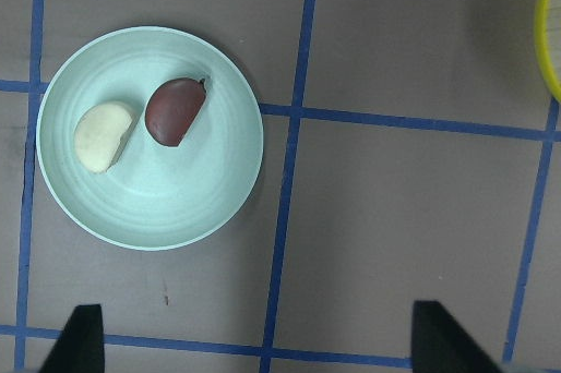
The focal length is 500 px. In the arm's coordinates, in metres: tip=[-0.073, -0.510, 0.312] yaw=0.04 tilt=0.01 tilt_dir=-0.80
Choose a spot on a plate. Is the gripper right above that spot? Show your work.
Plate: pixel (162, 197)
Going straight down, the gripper lands at: (225, 157)
Error right in the picture ≈ -0.061 m
Error up in the picture ≈ -0.039 m
Picture right, in the arm's axes = (cos(yaw), sin(yaw)) = (cos(0.04), sin(0.04)) = (0.999, 0.040)
Picture up, in the arm's axes = (-sin(yaw), cos(yaw)) = (-0.040, 0.999)
Move = error right × picture right + error up × picture up = -0.061 × (0.999, 0.040) + (-0.039) × (-0.040, 0.999) = (-0.059, -0.041) m
Target = tip + move = (-0.073, -0.510) + (-0.059, -0.041) = (-0.132, -0.551) m
Length of the move = √((-0.059)² + (-0.041)²) = 0.072 m
Lined up (within 0.02 m)? 0.072 ≥ 0.02, so no
